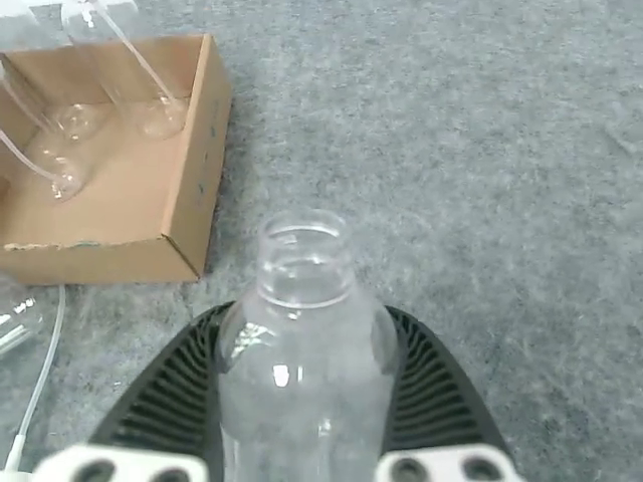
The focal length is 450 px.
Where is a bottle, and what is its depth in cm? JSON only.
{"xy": [137, 75], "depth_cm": 30.7}
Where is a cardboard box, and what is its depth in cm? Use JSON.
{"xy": [137, 225], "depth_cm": 30.0}
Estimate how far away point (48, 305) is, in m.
0.274
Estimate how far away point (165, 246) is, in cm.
22.8
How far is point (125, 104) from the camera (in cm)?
32.8
